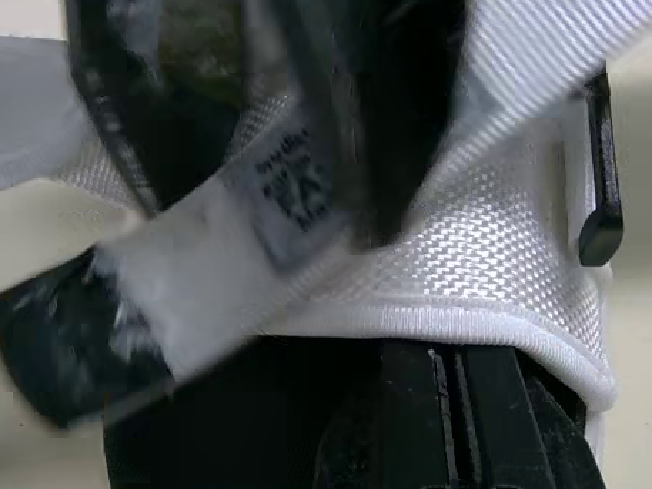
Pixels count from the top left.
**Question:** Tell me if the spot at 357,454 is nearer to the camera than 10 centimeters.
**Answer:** Yes.

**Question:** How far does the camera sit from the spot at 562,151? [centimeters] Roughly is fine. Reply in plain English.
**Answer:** The z-distance from the camera to the spot at 562,151 is 9 centimeters.

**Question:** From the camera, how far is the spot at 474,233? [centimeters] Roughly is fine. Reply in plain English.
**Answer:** From the viewpoint of this photo, the spot at 474,233 is 8 centimeters away.

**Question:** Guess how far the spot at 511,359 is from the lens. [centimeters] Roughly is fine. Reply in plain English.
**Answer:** The spot at 511,359 appears at a camera distance of 7 centimeters.

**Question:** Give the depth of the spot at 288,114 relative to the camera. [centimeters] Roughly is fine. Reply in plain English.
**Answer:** The spot at 288,114 has a depth from the camera of 7 centimeters.

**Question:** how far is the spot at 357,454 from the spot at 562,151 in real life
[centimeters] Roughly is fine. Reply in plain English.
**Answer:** The spot at 357,454 lies at a distance from the spot at 562,151 of about 6 centimeters.

